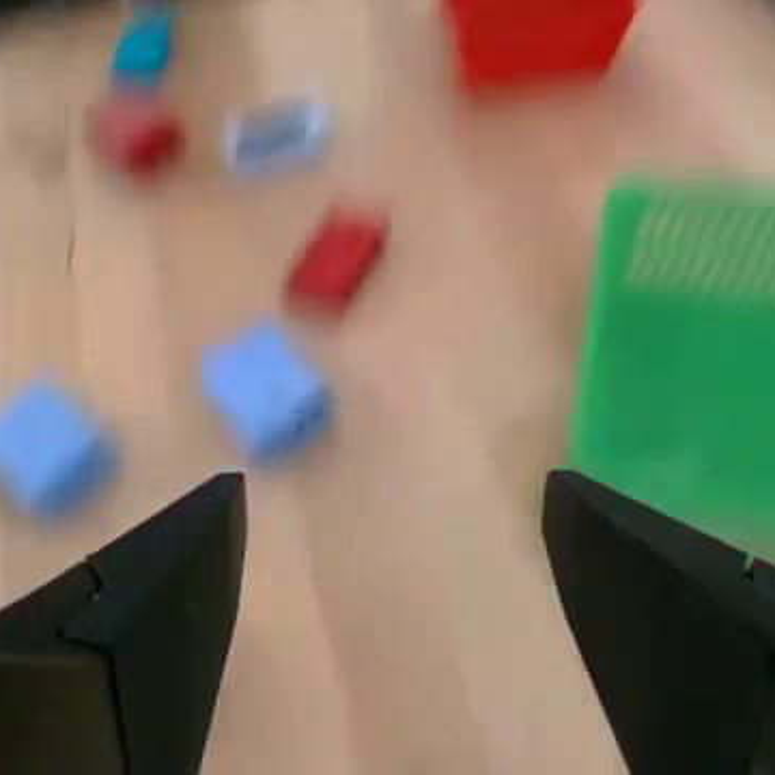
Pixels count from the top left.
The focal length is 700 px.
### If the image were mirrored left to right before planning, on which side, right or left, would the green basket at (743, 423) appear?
left

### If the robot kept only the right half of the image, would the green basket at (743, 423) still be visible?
yes

